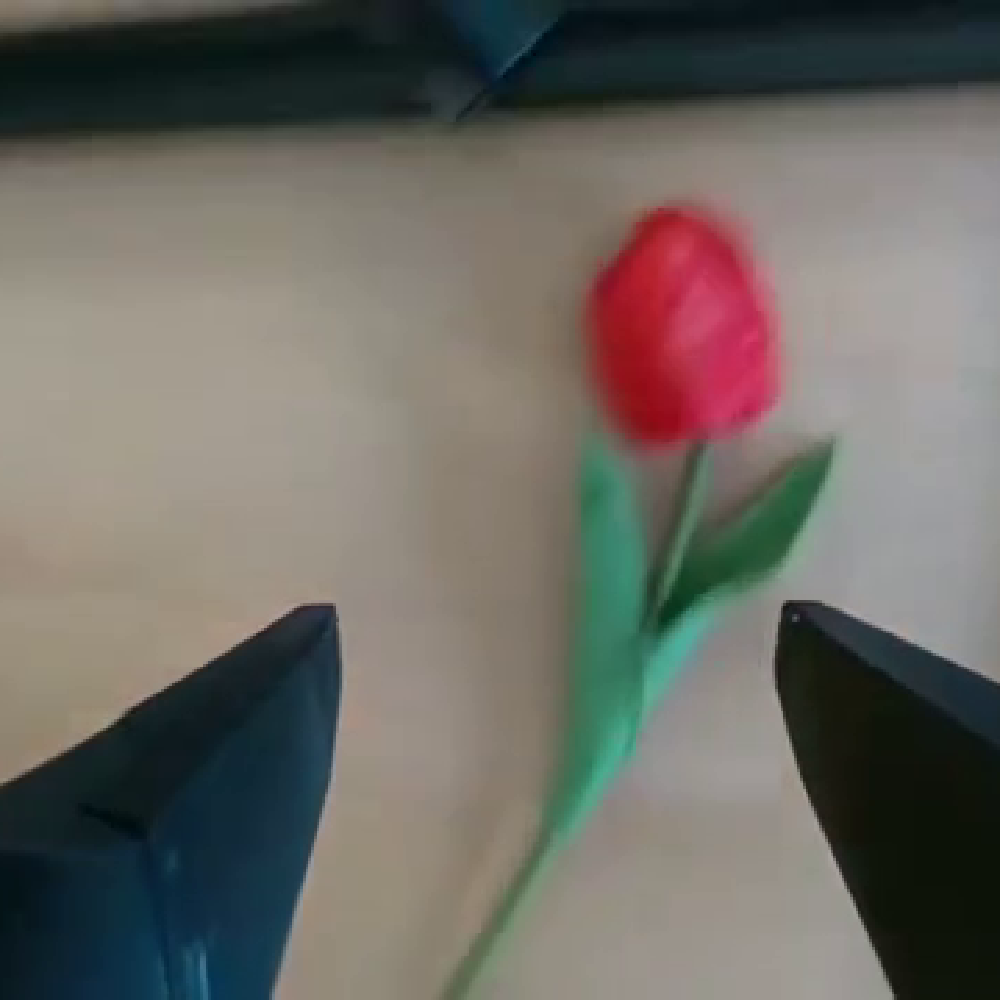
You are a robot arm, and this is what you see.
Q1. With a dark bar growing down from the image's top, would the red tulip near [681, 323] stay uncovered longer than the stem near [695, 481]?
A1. no

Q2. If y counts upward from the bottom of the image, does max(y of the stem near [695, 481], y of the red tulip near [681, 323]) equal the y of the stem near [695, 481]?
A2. no

